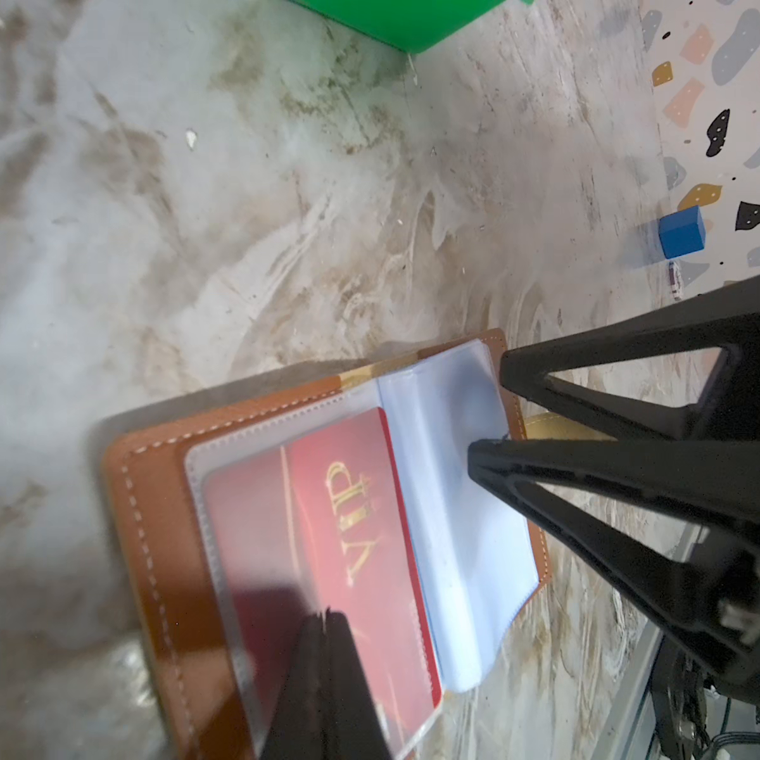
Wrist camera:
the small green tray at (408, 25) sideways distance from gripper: Right by 0.029 m.
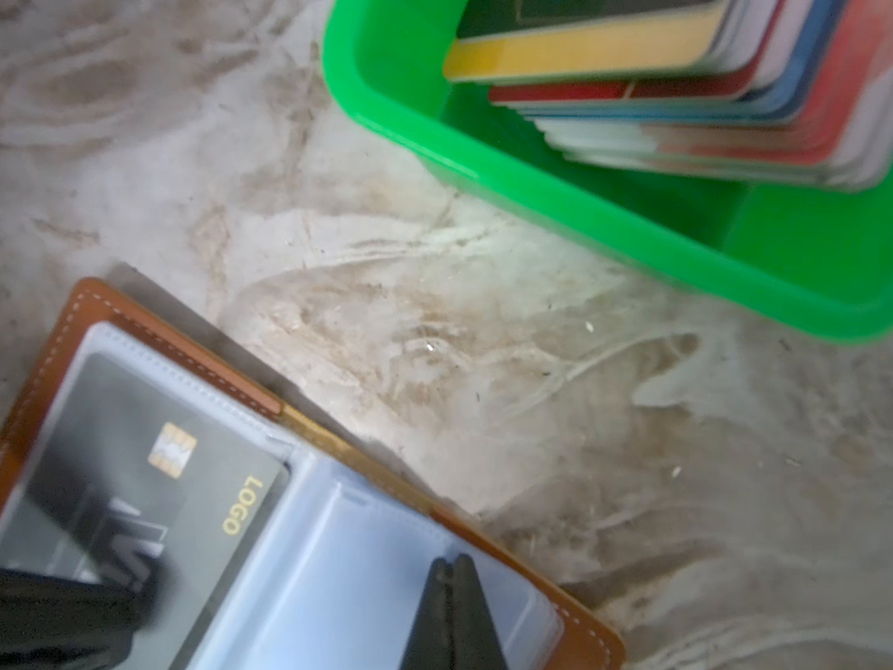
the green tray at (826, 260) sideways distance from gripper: Right by 0.063 m.
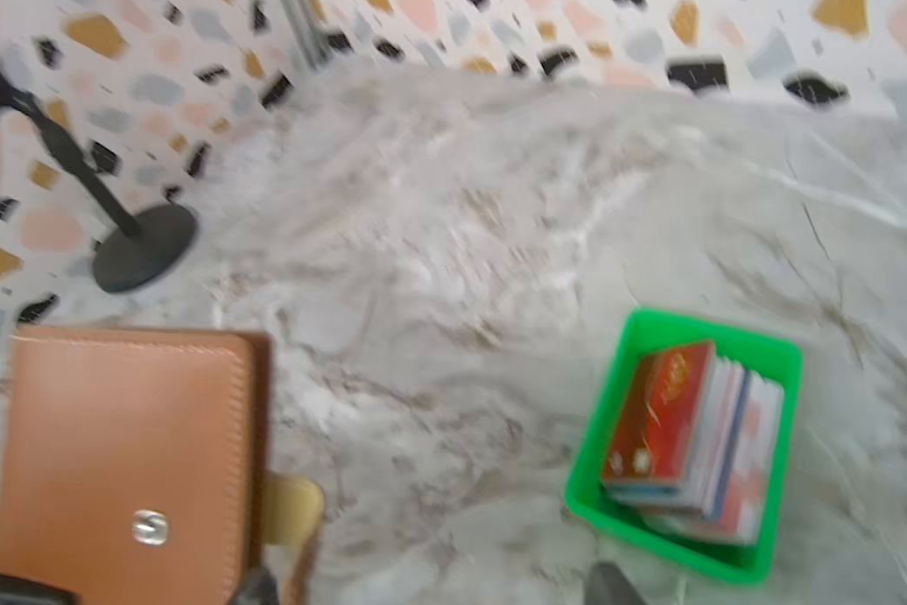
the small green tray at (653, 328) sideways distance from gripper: Right by 0.134 m.
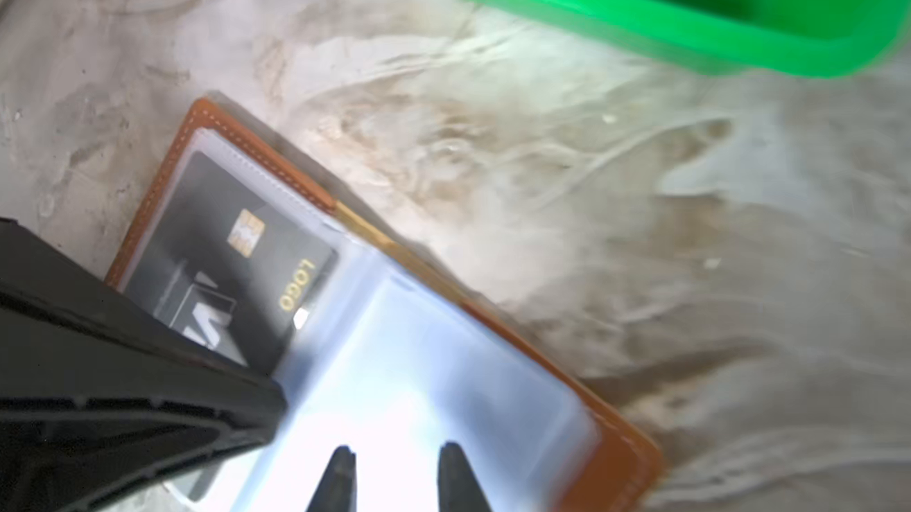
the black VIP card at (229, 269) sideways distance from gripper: Left by 0.050 m.
